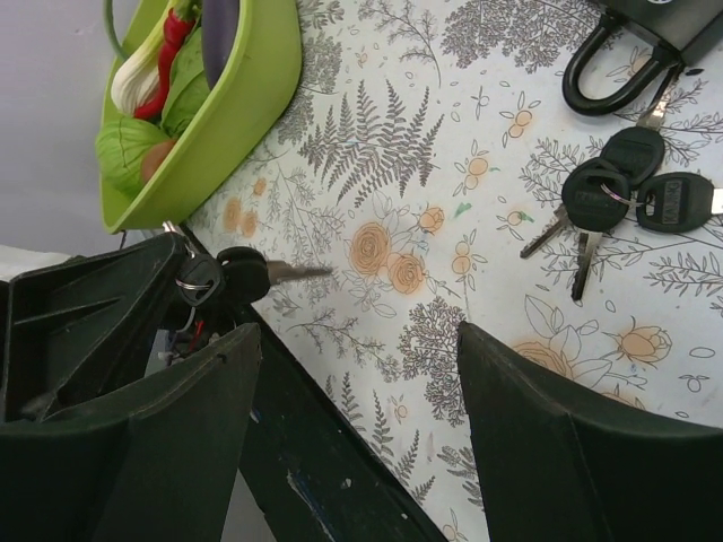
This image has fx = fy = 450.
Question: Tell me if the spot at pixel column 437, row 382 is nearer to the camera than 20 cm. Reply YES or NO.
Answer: NO.

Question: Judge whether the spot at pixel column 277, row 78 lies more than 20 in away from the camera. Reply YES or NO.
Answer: NO.

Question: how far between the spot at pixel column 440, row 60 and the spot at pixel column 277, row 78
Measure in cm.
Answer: 15.6 cm.

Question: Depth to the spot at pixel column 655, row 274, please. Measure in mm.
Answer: 198 mm.

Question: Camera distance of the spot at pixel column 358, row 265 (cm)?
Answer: 33.3 cm.

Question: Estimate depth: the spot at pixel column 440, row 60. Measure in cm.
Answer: 30.1 cm.

